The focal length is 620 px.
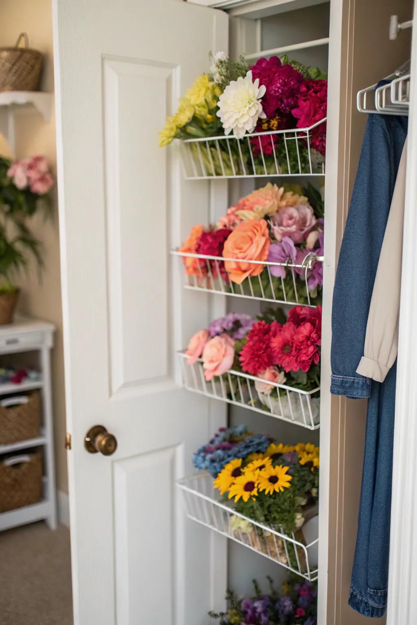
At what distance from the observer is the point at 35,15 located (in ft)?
9.75

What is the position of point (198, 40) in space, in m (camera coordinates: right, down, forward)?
(-0.03, -0.74, 1.67)

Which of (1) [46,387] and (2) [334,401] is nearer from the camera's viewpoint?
(2) [334,401]

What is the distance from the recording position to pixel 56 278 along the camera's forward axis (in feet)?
10.1

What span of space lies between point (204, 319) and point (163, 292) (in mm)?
178

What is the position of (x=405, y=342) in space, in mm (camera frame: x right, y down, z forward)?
(347, 53, 1090)

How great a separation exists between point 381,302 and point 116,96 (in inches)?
33.1

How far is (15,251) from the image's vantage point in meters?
3.09

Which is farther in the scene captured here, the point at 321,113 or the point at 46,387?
the point at 46,387

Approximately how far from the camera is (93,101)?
4.87 ft

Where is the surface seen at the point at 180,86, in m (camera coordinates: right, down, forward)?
(-0.08, -0.60, 1.65)

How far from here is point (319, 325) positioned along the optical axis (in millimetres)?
1424

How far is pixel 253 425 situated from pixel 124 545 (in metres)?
0.59

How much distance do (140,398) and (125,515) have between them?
0.32 meters

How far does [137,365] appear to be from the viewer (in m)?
1.66

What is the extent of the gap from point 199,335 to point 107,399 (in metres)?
0.30

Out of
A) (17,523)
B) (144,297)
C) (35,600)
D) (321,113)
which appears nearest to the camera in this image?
(321,113)

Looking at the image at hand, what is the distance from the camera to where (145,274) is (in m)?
1.66

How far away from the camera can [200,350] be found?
167cm

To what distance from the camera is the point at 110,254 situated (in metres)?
1.58

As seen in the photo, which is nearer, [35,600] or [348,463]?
[348,463]

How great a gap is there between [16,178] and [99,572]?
6.46 ft

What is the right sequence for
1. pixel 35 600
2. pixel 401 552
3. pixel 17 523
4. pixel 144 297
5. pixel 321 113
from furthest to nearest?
pixel 17 523 > pixel 35 600 > pixel 144 297 > pixel 321 113 > pixel 401 552
